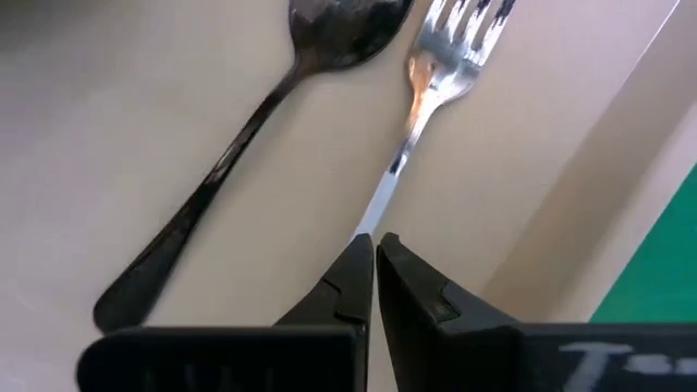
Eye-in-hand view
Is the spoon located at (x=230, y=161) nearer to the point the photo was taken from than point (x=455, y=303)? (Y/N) N
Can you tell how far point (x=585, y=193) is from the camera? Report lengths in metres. 0.116 metres
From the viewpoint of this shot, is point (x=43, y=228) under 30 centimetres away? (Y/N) Y
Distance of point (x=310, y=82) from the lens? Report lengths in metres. 0.124 metres
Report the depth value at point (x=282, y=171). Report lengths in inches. 4.9 inches
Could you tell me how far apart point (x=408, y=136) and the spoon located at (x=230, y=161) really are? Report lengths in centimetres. 6.3 centimetres
